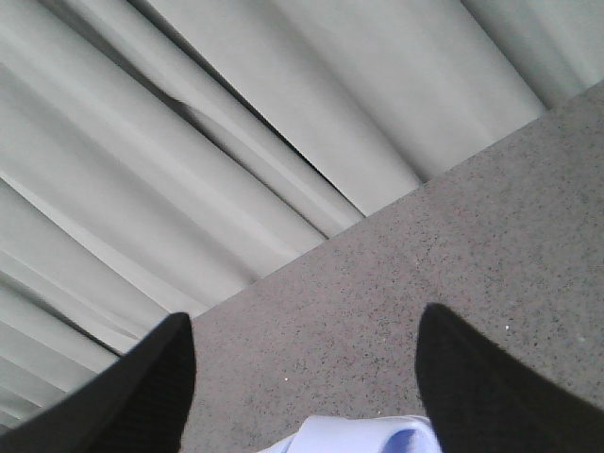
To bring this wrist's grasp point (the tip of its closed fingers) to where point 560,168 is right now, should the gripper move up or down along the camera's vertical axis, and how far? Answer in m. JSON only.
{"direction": "up", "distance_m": 0.080}

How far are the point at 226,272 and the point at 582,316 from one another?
22.50 inches

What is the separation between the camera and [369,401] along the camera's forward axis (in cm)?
43.7

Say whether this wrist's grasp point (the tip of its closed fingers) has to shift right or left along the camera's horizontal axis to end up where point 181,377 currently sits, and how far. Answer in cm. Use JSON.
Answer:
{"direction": "left", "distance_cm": 2.8}

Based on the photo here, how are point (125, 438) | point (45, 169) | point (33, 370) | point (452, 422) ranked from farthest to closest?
point (33, 370) → point (45, 169) → point (452, 422) → point (125, 438)

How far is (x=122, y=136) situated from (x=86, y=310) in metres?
0.453

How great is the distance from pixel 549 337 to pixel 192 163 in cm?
49.3

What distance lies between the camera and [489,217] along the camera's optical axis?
48.8 centimetres

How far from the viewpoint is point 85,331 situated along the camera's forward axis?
39.78 inches

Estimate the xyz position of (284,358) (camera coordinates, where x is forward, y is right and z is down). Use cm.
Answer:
(58.4, -2.6, 17.9)

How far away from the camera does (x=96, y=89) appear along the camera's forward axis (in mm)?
600

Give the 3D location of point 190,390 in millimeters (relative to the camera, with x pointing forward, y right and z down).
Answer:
(108, -27, 40)

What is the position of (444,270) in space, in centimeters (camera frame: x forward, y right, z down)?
(48.3, 14.5, 5.6)

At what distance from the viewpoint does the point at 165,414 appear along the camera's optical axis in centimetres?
9.3

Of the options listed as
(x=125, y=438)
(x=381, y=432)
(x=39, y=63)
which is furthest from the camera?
(x=39, y=63)

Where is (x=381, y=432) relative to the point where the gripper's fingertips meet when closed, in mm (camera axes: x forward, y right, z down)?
(182, 48, 107)

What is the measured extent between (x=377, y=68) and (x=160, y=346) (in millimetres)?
524

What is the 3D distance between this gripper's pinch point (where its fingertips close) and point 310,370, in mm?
438

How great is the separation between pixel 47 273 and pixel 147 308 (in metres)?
0.184

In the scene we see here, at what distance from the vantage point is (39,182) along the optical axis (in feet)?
2.292

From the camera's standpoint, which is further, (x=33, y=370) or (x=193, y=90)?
(x=33, y=370)

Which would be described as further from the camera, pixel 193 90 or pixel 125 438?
pixel 193 90

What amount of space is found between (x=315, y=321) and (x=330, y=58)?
1.074ft

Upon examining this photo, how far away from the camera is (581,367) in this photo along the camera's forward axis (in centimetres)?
32.1

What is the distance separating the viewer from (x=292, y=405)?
20.21 inches

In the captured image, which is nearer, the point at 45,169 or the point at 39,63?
the point at 39,63

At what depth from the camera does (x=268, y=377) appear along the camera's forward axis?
1.911 feet
